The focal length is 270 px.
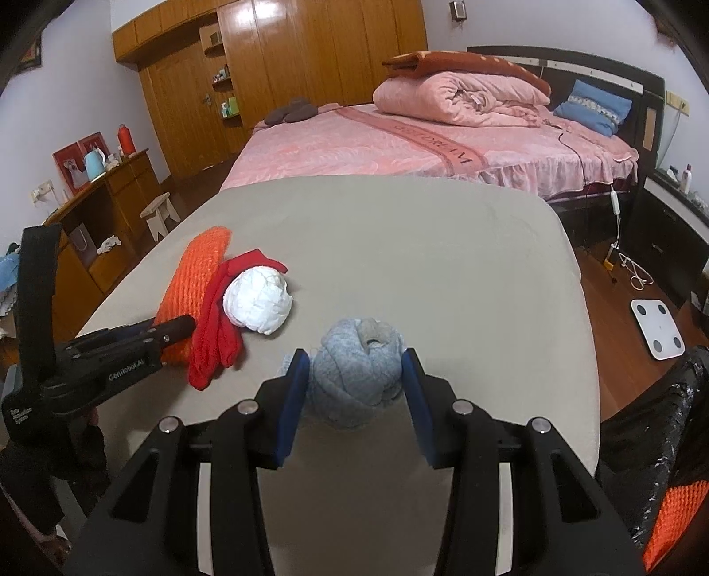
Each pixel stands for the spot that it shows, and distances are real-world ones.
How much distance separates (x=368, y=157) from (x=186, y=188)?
290.0 centimetres

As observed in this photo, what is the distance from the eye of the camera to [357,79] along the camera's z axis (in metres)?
2.363

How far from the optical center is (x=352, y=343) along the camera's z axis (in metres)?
0.112

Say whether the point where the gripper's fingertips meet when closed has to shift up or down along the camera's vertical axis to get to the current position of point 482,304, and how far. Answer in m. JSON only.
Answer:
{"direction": "up", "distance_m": 0.027}

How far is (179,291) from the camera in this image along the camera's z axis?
7.81 inches

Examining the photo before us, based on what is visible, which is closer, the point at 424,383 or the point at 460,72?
the point at 424,383

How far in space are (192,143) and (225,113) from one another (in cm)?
76.2

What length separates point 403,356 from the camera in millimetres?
114

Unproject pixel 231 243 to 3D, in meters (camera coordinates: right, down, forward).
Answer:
(-0.152, -0.058, 0.303)

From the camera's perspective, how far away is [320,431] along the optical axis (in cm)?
13.8

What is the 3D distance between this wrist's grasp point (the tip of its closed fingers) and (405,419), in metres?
0.044

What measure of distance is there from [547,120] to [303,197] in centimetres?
146.9

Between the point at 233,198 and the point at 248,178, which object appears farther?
the point at 248,178

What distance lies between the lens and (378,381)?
0.342 feet

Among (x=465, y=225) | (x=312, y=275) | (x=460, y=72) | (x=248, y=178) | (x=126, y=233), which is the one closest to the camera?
(x=312, y=275)

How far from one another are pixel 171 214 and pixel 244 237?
196.0cm

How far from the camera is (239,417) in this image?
6.8cm

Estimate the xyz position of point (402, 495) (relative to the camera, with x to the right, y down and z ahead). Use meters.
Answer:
(0.023, 0.102, 0.106)

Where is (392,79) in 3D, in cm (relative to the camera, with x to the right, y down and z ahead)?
(17.2, -98.9, 97.8)

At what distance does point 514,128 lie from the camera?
81.8 cm

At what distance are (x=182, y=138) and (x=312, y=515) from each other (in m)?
3.959

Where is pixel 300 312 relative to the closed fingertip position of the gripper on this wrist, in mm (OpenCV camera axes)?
(-44, -20, 76)

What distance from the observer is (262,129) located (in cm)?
148.2

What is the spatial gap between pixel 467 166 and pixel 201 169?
3601 millimetres

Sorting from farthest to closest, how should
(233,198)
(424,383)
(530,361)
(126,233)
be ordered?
(126,233) > (233,198) > (530,361) > (424,383)

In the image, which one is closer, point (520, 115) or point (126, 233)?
point (520, 115)

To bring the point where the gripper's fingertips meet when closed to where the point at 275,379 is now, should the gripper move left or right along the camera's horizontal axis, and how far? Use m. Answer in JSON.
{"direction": "left", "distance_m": 0.030}
